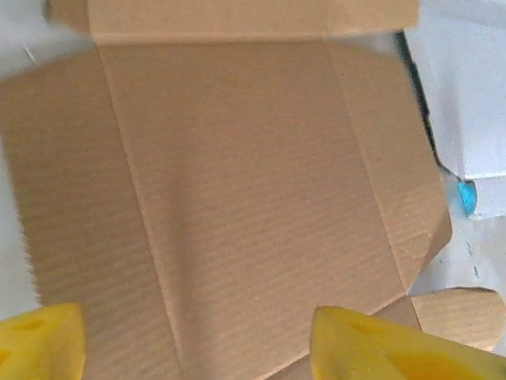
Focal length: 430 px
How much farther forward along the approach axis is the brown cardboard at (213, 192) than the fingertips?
10 centimeters

